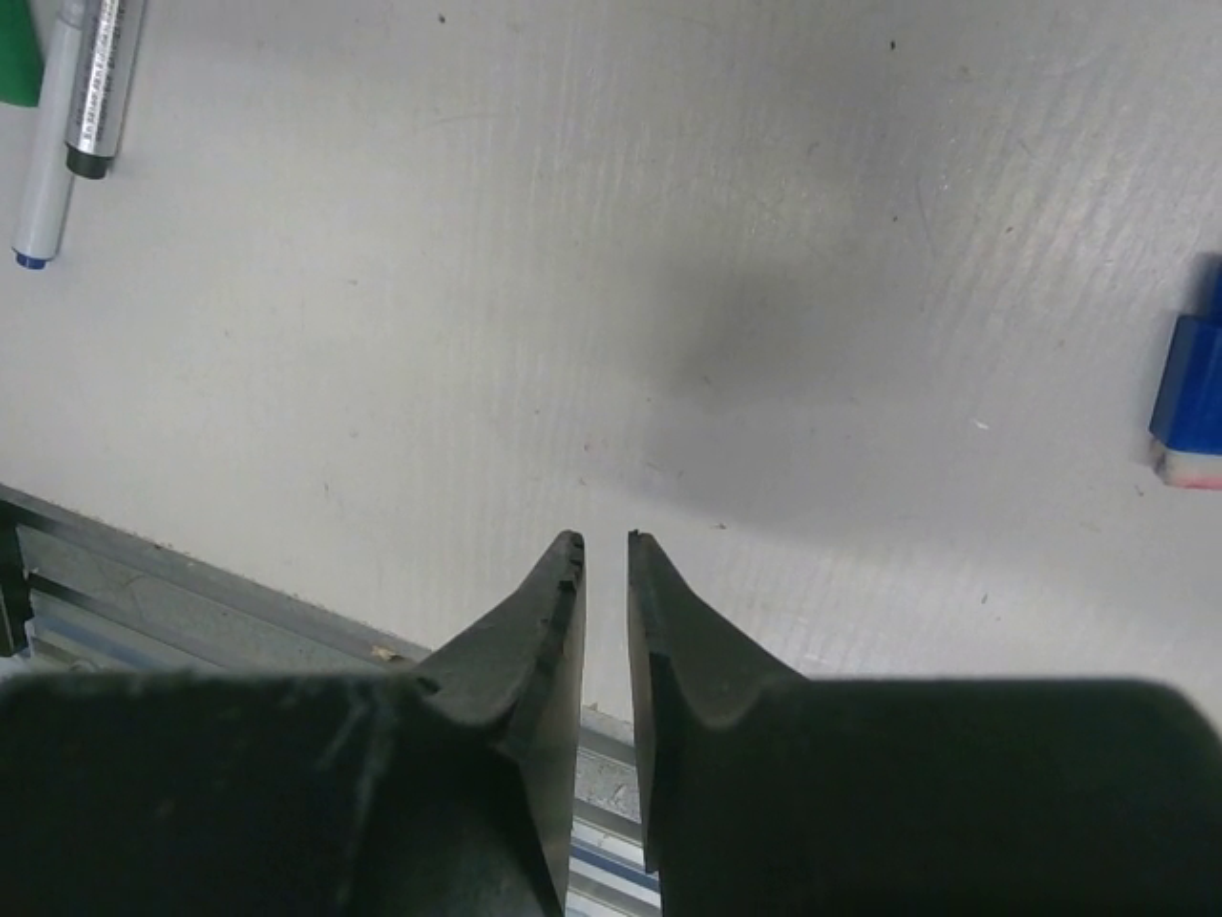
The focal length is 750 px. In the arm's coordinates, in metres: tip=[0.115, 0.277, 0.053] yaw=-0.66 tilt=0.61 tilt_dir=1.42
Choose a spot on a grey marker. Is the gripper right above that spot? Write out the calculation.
Grey marker: at (104, 119)
Spot straight below the gripper: (656, 487)
Gap right in the image ≈ -0.148 m
Gap up in the image ≈ 0.086 m
Image right, in the arm's axes = (cos(yaw), sin(yaw)) = (cos(-0.66), sin(-0.66)) = (0.790, -0.613)
Image up, in the arm's axes = (-sin(yaw), cos(yaw)) = (0.613, 0.790)
Move = gap right × image right + gap up × image up = -0.148 × (0.790, -0.613) + 0.086 × (0.613, 0.790) = (-0.064, 0.159) m
New position = tip + move = (0.115, 0.277) + (-0.064, 0.159) = (0.051, 0.436) m
Length of the move = √((-0.064)² + 0.159²) = 0.171 m
Lined up (within 0.02 m)? 0.171 ≥ 0.02, so no
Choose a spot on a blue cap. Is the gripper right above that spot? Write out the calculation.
Blue cap: at (1186, 421)
Spot straight below the gripper: (656, 487)
Gap right in the image ≈ 0.101 m
Gap up in the image ≈ 0.030 m
Image right, in the arm's axes = (cos(yaw), sin(yaw)) = (cos(-0.66), sin(-0.66)) = (0.790, -0.613)
Image up, in the arm's axes = (-sin(yaw), cos(yaw)) = (0.613, 0.790)
Move = gap right × image right + gap up × image up = 0.101 × (0.790, -0.613) + 0.030 × (0.613, 0.790) = (0.098, -0.038) m
New position = tip + move = (0.115, 0.277) + (0.098, -0.038) = (0.213, 0.239) m
Length of the move = √(0.098² + (-0.038)²) = 0.105 m
Lined up (within 0.02 m)? 0.105 ≥ 0.02, so no
